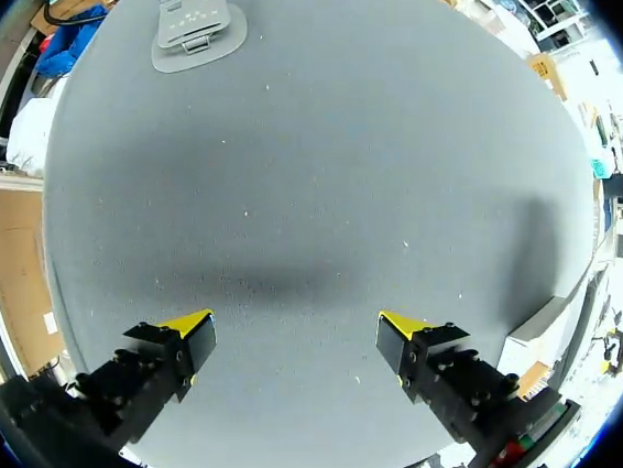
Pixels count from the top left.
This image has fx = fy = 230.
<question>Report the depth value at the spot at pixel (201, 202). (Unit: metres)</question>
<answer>0.133 metres</answer>
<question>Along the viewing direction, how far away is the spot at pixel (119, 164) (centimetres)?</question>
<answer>11.9 centimetres</answer>
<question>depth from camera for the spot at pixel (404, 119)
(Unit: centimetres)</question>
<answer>15.1 centimetres</answer>
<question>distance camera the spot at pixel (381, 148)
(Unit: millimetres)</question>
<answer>149 millimetres</answer>
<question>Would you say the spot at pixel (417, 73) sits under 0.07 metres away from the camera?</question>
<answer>no</answer>
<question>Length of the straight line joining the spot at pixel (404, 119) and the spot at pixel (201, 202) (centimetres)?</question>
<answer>15.6 centimetres</answer>
